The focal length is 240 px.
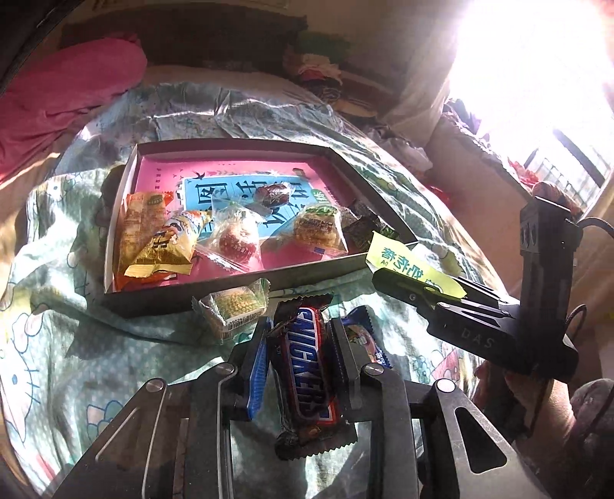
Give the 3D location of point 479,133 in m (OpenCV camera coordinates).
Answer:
(1.584, -1.160, 1.431)

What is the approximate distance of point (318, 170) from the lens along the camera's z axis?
0.346 m

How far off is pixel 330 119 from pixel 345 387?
74.1 cm

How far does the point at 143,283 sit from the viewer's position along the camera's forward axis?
0.459ft

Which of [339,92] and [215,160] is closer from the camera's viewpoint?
[215,160]

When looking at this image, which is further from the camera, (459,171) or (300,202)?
(459,171)

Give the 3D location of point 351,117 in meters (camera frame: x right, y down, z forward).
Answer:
(0.354, -1.049, 1.453)

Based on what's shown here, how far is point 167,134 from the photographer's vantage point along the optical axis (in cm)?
30.6

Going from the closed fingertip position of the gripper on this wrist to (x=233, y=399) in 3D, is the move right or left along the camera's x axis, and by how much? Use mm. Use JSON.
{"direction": "left", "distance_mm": 22}

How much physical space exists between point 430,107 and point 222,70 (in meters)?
1.500

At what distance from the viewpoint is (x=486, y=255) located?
4.069 ft

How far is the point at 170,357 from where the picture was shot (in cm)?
12.7

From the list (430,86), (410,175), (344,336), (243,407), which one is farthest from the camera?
(430,86)

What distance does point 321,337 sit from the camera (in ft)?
0.344

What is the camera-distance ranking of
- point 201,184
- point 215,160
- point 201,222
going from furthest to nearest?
point 215,160, point 201,184, point 201,222

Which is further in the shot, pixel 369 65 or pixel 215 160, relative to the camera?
pixel 369 65

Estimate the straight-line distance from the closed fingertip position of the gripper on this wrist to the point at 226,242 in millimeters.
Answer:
86

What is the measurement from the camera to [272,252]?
21.4 centimetres

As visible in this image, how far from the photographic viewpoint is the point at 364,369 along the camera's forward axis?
2.97 inches

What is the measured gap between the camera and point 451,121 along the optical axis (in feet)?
4.313

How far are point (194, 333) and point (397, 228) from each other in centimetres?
25.1

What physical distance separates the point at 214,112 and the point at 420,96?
1.662 m

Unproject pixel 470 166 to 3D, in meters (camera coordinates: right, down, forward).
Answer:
(1.186, -0.684, 1.260)

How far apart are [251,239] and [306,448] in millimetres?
147

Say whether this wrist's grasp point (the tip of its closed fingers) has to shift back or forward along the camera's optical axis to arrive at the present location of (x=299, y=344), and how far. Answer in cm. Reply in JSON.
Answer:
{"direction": "back", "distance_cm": 3.0}

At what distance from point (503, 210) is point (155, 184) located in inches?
68.15

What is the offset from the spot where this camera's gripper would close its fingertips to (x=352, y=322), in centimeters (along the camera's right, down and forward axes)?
(4.3, 1.5, 6.1)
